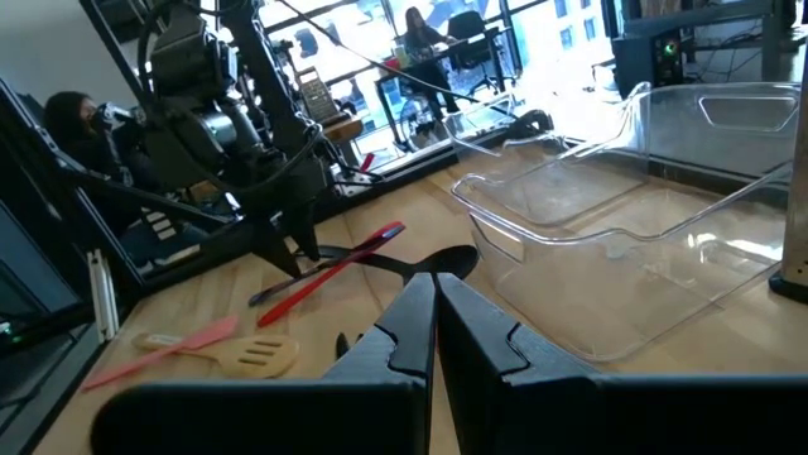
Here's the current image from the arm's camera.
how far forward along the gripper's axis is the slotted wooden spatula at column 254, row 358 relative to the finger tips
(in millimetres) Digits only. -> 242
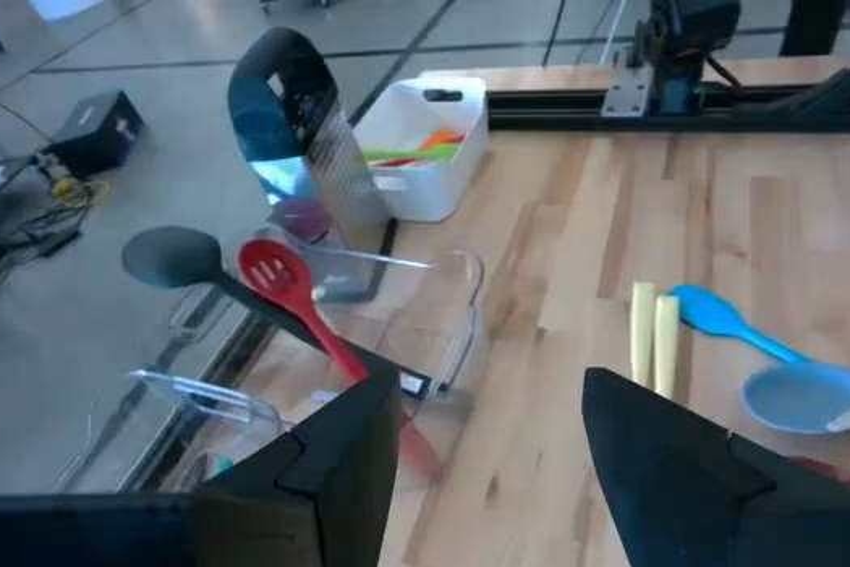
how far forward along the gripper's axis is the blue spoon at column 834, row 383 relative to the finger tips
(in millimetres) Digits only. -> 227
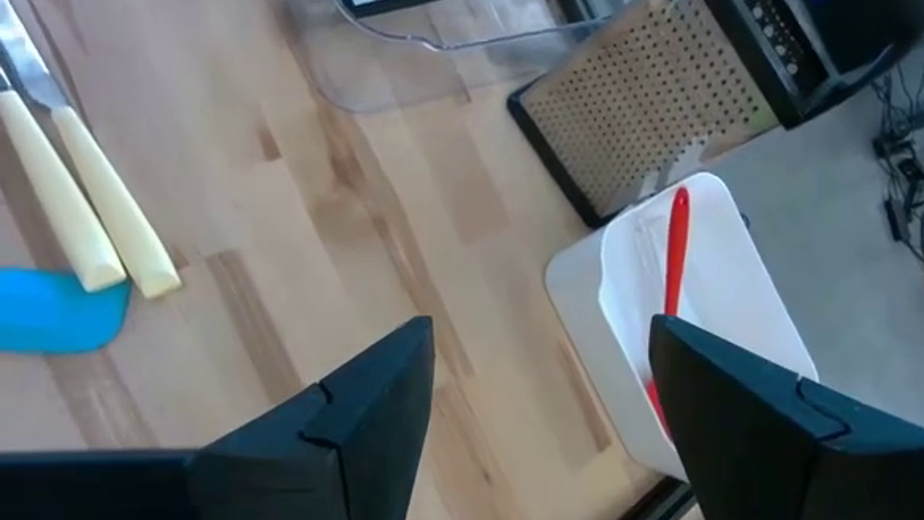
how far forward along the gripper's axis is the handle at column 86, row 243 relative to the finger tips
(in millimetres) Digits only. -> 145
